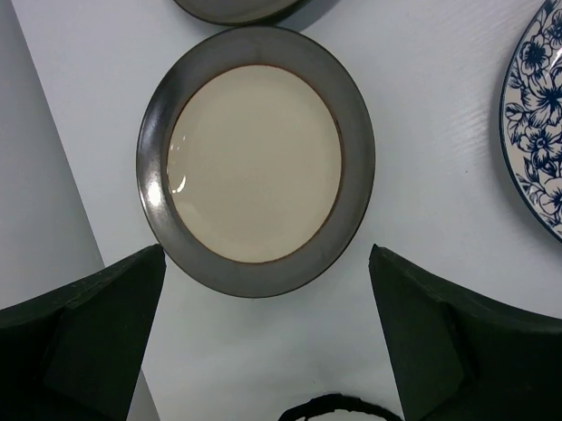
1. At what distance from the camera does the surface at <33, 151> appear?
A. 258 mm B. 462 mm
B. 462 mm
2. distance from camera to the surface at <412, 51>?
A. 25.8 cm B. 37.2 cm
A. 25.8 cm
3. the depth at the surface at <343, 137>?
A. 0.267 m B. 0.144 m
A. 0.267 m
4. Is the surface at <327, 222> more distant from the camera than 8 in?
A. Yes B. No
A. Yes
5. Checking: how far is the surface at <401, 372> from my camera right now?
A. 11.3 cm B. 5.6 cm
A. 11.3 cm
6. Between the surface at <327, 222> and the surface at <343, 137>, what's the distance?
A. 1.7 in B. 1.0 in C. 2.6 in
C. 2.6 in
